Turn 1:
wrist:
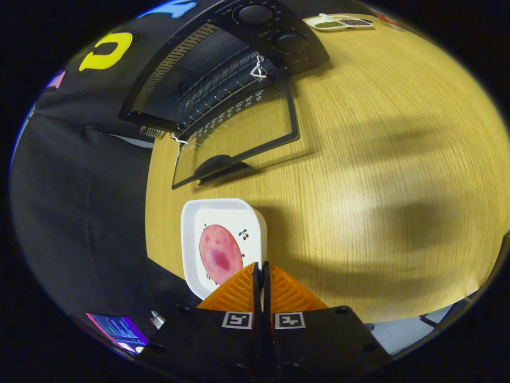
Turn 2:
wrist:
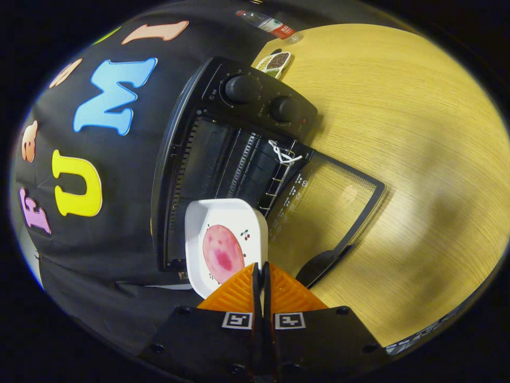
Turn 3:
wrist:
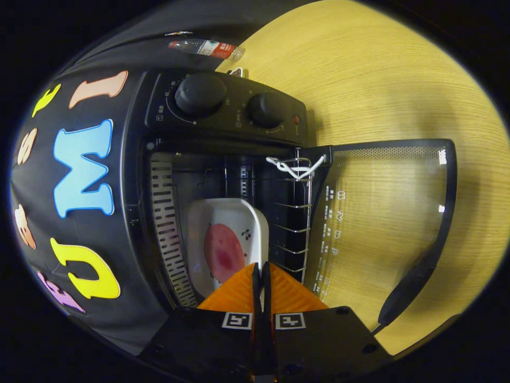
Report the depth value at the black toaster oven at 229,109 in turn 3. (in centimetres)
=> 11.9
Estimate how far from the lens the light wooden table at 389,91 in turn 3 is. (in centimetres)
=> 10.1
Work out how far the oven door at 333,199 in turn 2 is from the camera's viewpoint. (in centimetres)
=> 20.3
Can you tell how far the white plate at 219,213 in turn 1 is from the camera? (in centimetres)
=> 20.5
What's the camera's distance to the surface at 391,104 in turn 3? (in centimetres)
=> 10.3
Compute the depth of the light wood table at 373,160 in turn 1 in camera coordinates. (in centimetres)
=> 13.4
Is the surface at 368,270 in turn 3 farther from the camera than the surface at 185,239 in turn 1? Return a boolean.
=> false
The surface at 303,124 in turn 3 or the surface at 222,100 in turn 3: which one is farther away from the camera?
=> surface at 303,124 in turn 3
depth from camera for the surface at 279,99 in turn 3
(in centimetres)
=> 13.3
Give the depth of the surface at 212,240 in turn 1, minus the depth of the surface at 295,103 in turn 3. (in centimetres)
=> 4.8
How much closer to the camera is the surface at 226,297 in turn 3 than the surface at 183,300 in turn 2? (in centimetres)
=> 66.7
